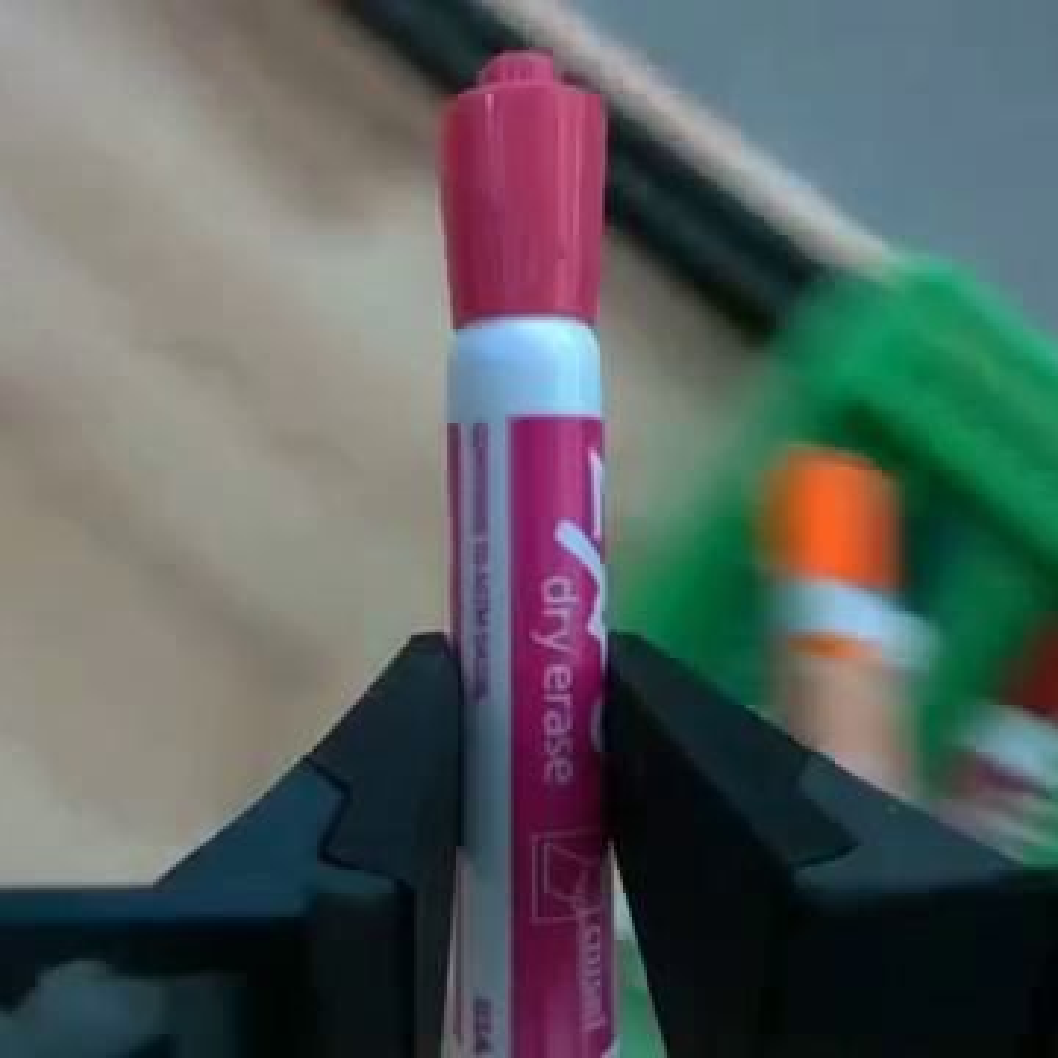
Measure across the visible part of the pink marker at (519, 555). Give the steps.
True span ≈ 1.5 cm
Edge pixels: (452, 555), (602, 555)
Span in pixels = 602 - 452 = 150 px
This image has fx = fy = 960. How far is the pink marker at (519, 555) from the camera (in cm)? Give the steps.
Distance from the camera = focal length · true span / span in pixels = 960 · 1.5 / 150 = 9.6 cm
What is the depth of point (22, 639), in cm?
21.5
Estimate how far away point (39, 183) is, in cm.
23.4
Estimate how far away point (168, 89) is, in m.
0.239
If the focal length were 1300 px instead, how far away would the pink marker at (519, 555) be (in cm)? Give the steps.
Distance from the camera = focal length · true span / span in pixels = 1300 · 1.5 / 150 = 13.0 cm
